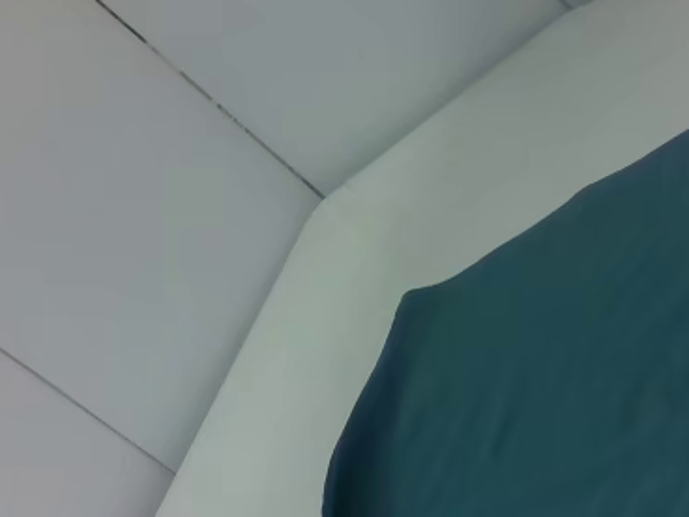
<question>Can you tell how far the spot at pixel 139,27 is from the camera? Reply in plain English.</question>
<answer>It's roughly 1194 millimetres from the lens.</answer>
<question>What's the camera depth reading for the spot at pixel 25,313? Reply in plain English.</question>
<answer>Close to 1029 millimetres.</answer>
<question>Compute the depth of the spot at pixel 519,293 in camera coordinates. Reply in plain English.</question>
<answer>About 711 millimetres.</answer>
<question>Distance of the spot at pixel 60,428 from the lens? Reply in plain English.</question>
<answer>1014 millimetres from the camera.</answer>
